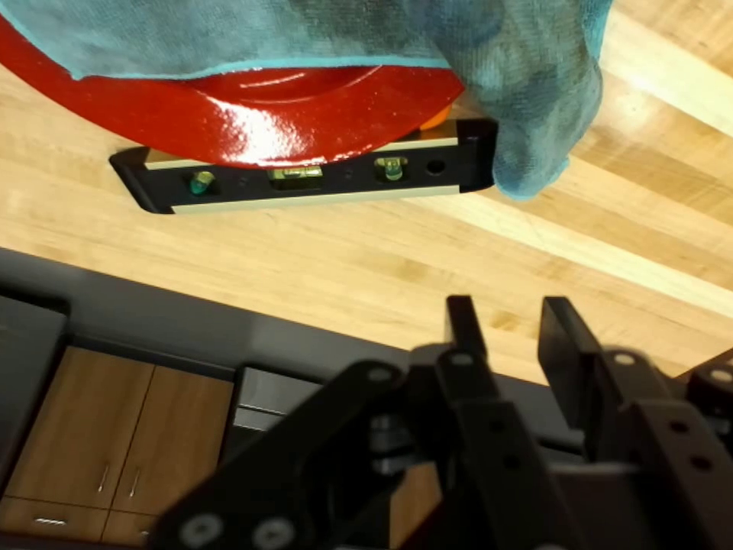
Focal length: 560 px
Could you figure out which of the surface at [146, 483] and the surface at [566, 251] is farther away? surface at [146, 483]
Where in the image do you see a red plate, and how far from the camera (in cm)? [249, 127], 29.8 centimetres
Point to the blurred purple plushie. Not in this picture.
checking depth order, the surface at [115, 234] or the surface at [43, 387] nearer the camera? surface at [115, 234]
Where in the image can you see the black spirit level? [348, 176]
